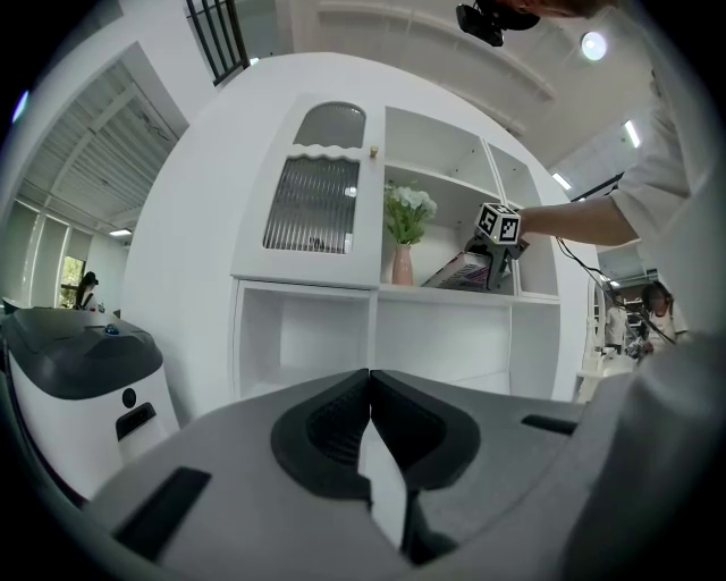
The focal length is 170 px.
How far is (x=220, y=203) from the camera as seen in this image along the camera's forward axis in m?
0.524

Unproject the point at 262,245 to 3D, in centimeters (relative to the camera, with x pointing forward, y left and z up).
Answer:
(30.4, 20.3, 8.4)

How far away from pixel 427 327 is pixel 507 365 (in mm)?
480

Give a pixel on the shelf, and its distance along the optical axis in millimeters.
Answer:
(454, 294), 365 millimeters

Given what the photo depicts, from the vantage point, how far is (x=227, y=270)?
50.3 centimetres

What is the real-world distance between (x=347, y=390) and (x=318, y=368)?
51.1cm

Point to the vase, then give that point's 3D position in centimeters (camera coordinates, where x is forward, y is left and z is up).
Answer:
(403, 264), at (45.1, -10.2, 6.3)

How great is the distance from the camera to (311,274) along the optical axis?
0.308 metres

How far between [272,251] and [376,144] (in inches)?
14.45

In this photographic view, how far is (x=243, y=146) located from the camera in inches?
22.12

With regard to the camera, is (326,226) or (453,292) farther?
(453,292)

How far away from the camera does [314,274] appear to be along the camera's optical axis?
1.013ft

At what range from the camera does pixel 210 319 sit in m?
0.476

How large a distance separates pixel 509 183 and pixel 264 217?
1.031m

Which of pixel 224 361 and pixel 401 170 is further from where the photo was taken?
pixel 224 361

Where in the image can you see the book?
[458,269]

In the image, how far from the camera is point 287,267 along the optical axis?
30.4cm

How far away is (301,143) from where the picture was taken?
0.343 metres

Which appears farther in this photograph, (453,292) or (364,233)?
(453,292)

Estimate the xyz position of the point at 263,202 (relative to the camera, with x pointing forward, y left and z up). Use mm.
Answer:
(313, 217, 184)
